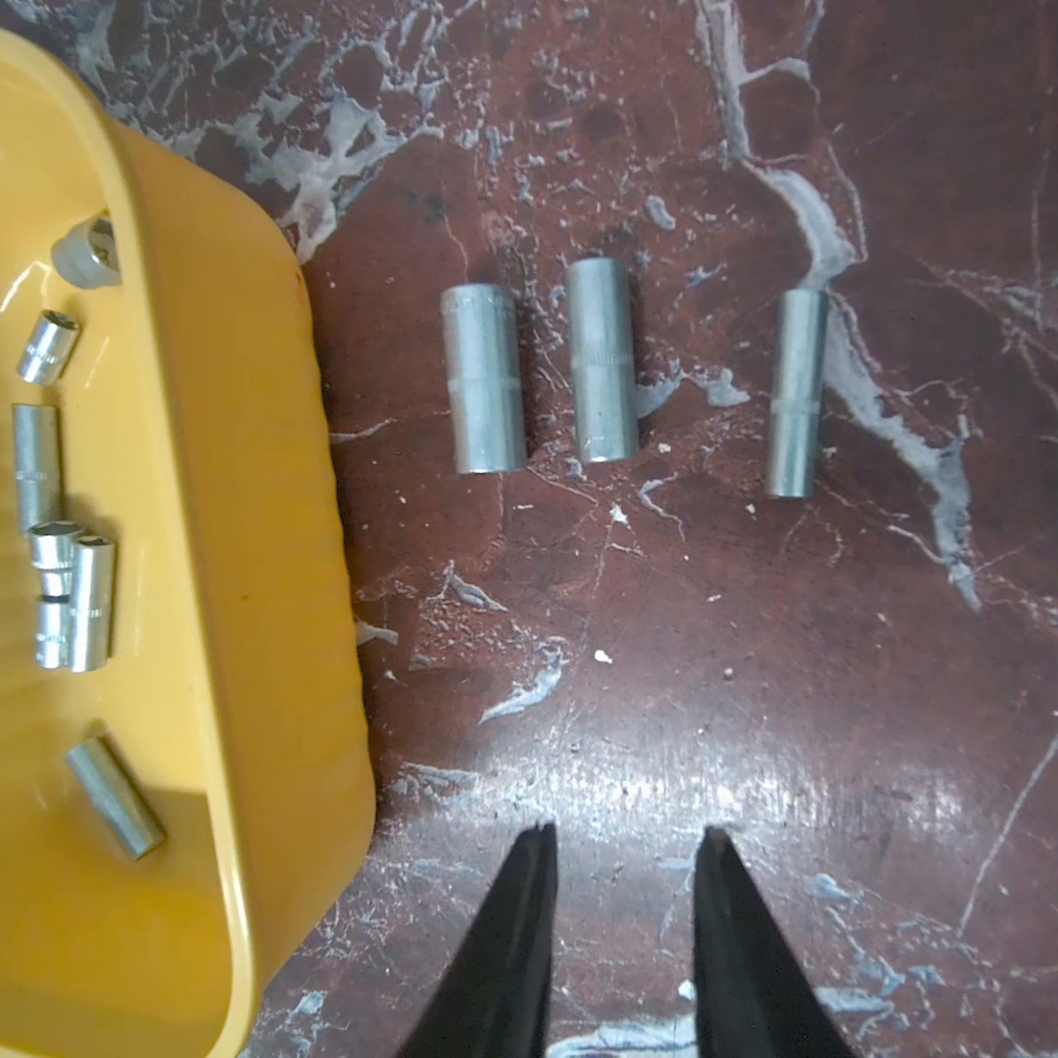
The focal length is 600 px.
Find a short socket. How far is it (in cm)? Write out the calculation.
Pixel: (53, 339)
Opposite edges: (33, 383), (64, 314)
Size in the image = sqrt((64 - 33)^2 + (383 - 314)^2) = 76 px
Real size ≈ 2.6 cm
Depth = focal length * real size / size in the image = 600 * 2.6 / 76 = 20.5 cm
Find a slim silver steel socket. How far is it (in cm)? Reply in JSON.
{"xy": [793, 424], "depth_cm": 14.7}
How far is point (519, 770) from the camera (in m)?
0.191
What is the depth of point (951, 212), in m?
0.141
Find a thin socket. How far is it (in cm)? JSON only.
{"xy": [599, 302], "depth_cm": 15.1}
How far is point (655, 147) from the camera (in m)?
0.157
